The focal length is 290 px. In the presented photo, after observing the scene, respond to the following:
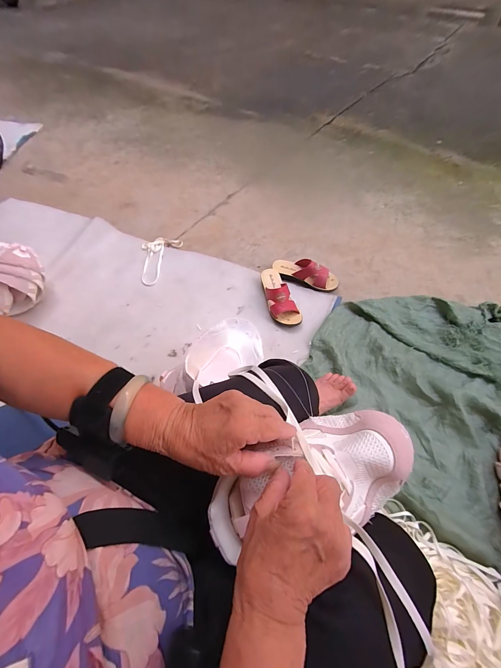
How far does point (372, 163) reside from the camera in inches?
54.27

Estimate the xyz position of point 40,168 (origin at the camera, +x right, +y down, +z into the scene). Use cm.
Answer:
(-107.7, -85.1, 147.2)

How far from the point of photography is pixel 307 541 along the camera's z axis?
20.5cm

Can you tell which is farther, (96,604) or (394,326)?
(394,326)

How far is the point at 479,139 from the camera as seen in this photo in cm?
143.2

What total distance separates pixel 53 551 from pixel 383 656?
0.946 feet

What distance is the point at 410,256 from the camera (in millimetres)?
1042

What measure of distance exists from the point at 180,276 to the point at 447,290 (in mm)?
901

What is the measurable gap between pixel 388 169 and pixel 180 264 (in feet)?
3.53

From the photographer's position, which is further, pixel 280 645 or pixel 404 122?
pixel 404 122

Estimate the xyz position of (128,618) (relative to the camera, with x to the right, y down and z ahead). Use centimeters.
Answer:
(-9.3, 21.7, 21.9)

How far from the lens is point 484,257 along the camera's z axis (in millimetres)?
1031

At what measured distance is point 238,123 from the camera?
167.3cm

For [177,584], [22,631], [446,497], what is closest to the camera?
[22,631]

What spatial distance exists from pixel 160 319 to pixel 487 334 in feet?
3.25

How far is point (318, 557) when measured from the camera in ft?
0.68

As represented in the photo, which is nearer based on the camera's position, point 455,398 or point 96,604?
point 96,604

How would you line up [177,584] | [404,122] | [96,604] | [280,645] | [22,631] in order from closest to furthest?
1. [22,631]
2. [280,645]
3. [96,604]
4. [177,584]
5. [404,122]

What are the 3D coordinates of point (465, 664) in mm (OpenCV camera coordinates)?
(352, 542, 471)

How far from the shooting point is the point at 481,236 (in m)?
1.09

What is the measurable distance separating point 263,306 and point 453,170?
118.0 centimetres

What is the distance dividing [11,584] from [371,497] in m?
0.30

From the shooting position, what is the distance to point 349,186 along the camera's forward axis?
1274 mm
